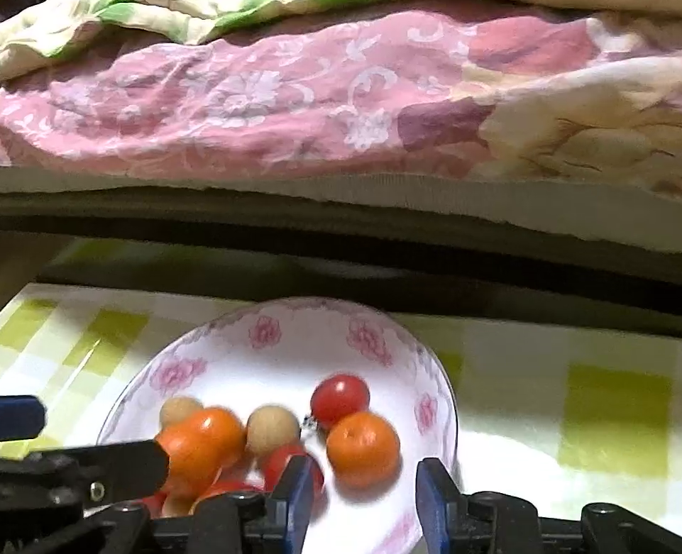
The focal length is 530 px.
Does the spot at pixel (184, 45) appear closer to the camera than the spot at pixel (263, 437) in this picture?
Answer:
nope
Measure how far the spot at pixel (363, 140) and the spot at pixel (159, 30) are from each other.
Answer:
Best guess: 7.7 inches.
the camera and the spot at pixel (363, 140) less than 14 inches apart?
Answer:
yep
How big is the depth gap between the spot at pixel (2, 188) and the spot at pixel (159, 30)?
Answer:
4.3 inches.
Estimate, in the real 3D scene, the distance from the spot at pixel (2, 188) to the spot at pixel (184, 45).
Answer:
Around 10.0 inches.
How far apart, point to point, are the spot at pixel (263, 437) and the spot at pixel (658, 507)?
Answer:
roughly 7.4 inches
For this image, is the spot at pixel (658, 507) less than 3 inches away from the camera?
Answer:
nope
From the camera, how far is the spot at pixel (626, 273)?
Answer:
I'd estimate 9.2 inches.
